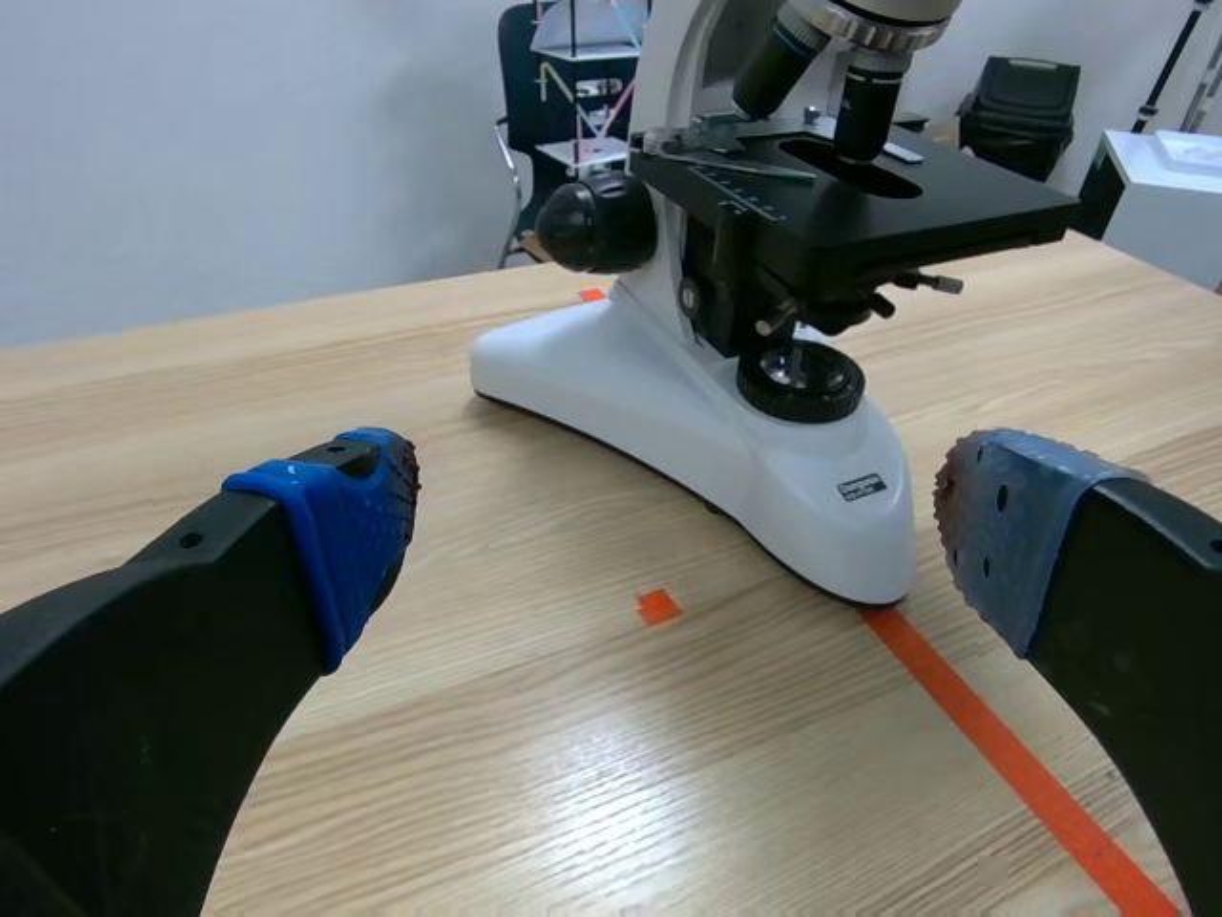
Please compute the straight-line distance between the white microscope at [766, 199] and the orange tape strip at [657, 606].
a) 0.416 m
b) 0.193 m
b
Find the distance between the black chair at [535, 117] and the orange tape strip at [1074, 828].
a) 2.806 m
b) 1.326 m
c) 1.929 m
b
